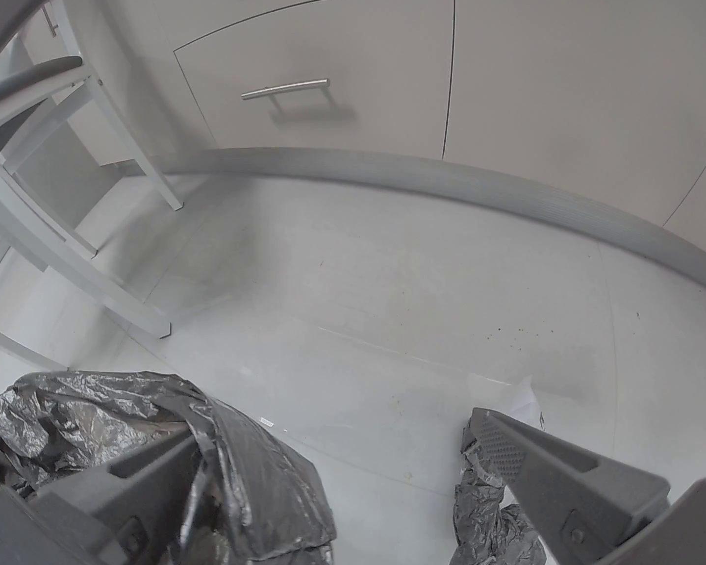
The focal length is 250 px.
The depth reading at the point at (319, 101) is 32.9 centimeters.
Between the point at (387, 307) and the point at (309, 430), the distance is 19.0 centimeters.
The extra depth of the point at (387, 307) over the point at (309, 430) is 7.8 centimeters.
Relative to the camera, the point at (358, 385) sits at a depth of 29.9 centimeters.
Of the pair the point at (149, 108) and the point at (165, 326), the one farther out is the point at (149, 108).
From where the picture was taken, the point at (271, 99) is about 34.6 centimeters away.
